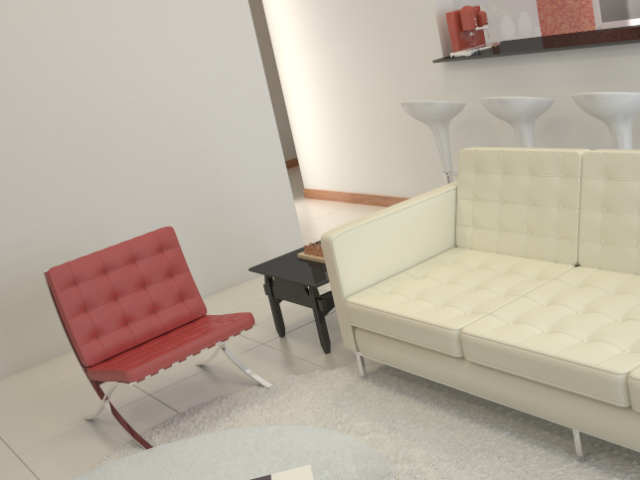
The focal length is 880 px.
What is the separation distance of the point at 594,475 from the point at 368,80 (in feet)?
15.3

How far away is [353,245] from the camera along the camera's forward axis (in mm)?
4087

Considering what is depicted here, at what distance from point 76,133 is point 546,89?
2993 millimetres

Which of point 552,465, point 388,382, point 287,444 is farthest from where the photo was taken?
point 388,382

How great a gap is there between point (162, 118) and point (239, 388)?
2110 mm

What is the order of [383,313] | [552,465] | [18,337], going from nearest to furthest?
[552,465]
[383,313]
[18,337]

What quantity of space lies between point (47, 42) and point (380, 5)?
2.60 m

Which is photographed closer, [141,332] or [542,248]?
[542,248]

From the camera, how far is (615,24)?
26.6ft

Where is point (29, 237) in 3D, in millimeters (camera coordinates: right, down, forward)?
(-1754, -20, 5394)

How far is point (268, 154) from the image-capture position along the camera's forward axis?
20.5 ft

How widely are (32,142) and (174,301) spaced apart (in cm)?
155

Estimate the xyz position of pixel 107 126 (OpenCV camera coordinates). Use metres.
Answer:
(-1.34, -0.72, 5.59)

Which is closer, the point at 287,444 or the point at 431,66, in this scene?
the point at 287,444

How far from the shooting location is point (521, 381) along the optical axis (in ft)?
10.6

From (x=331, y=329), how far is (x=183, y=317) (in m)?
0.88

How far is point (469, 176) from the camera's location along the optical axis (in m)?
4.33

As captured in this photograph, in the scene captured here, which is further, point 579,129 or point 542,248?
point 579,129

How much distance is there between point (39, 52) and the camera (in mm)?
5311

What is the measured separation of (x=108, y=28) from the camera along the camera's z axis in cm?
553

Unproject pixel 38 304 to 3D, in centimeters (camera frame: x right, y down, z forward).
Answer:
(-172, 39, 546)

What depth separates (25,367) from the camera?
17.9ft

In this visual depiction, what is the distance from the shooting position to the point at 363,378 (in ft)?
13.9
